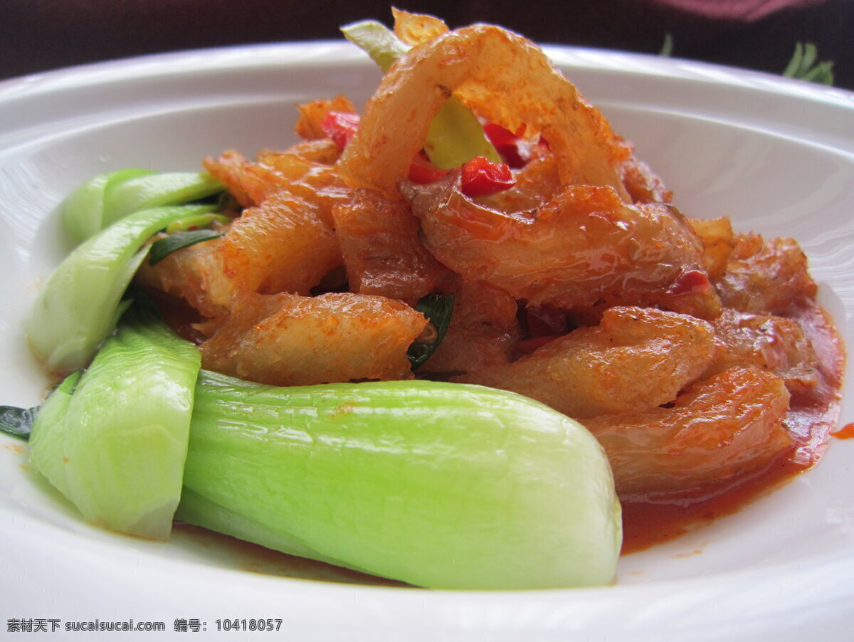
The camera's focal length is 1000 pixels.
What is the length of the cooked dish at <497, 274> at its widest or tallest, whichever is longer?
=> approx. 6.1 inches
Grasp planning: width of the pale green vegetable stem at <122, 428>?
=> approx. 1.0 inches
What's the depth of the glossy meat chunk at <568, 249> in this frame?
=> approx. 7.5 inches
To grasp the glossy meat chunk at <568, 249>, what opening width is needed?
=> approx. 0.9 inches
What is the true 3D distance from the pale green vegetable stem at <122, 428> to the cooked dish at <497, 274>?
=> approx. 2.9 inches
distance from camera to the cooked dish at <497, 274>?
=> approx. 7.6 inches
